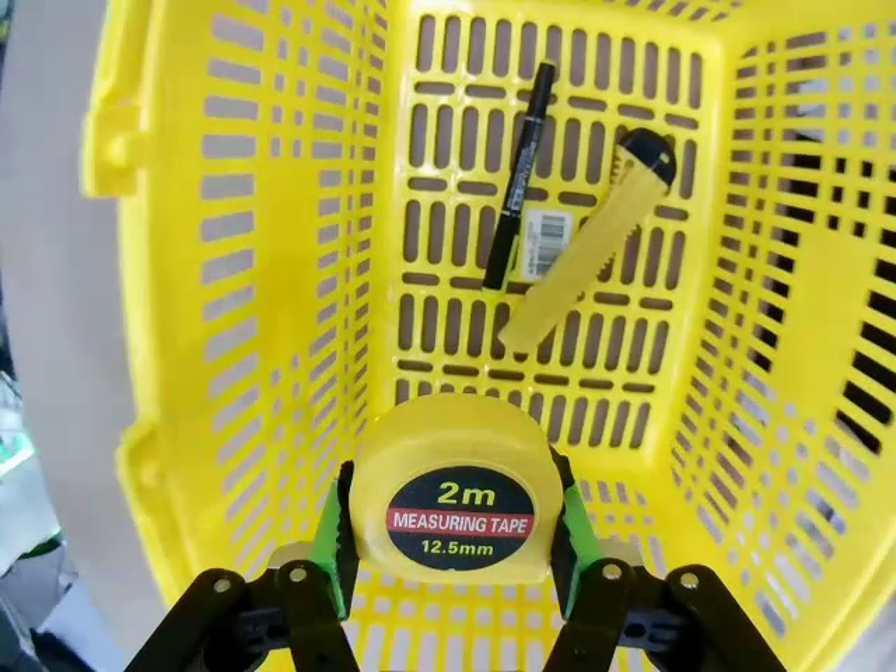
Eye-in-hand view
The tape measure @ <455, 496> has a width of 0.05 m.
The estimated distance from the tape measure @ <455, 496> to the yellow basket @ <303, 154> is 0.13 m.
